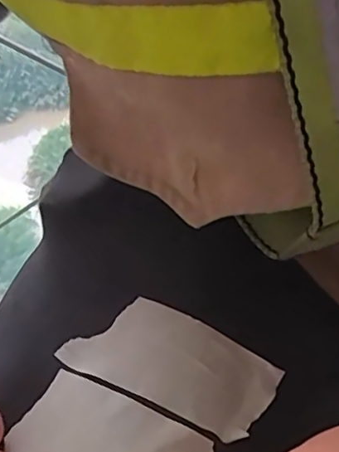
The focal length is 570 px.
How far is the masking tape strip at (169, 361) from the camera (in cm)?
26.0
